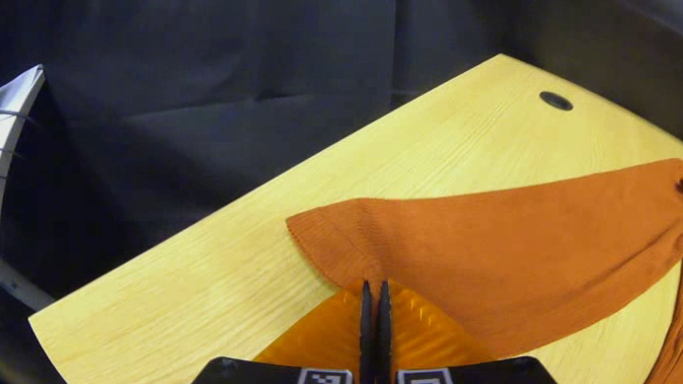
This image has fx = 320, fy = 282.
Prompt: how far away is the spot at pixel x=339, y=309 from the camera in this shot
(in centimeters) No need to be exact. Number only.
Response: 12

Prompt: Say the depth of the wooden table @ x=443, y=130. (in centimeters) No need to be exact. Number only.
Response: 29

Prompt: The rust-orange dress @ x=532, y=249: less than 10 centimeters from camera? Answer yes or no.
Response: No

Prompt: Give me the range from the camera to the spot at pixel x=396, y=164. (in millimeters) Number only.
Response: 254

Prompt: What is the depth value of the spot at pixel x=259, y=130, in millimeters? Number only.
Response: 586

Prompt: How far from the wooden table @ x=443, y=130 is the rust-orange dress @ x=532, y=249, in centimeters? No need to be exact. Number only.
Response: 16

